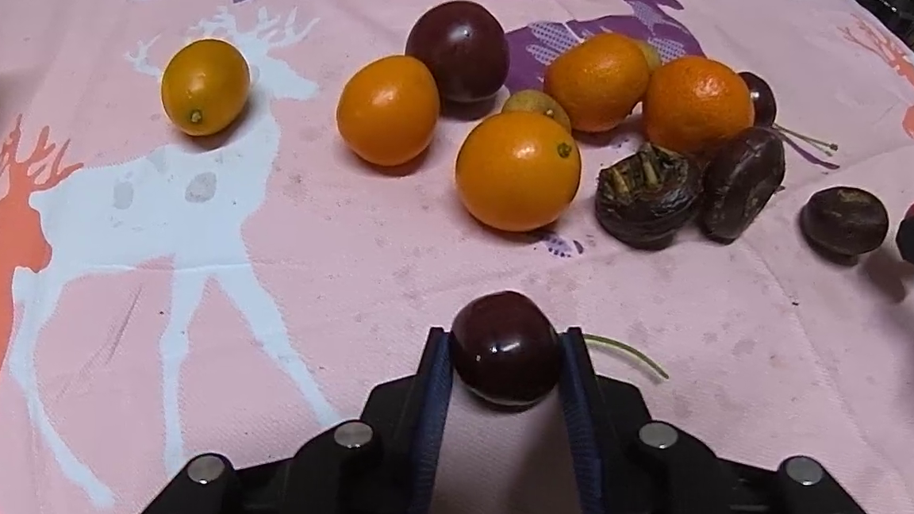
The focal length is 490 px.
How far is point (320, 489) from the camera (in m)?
0.063
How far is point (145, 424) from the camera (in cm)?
9.9
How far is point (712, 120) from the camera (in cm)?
16.3
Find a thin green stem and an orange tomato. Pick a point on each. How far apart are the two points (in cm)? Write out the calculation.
Thin green stem: pixel (600, 340), depth ≈ 13.7 cm
Orange tomato: pixel (516, 169), depth ≈ 13.4 cm
Offset in the image plane ≈ 5.4 cm
Depth offset = 13.7 - 13.4 = 0.3 cm
Straight-line distance = √(offset in the image plane² + depth offset²) = √(5.4² + 0.3²) = 5.4 cm
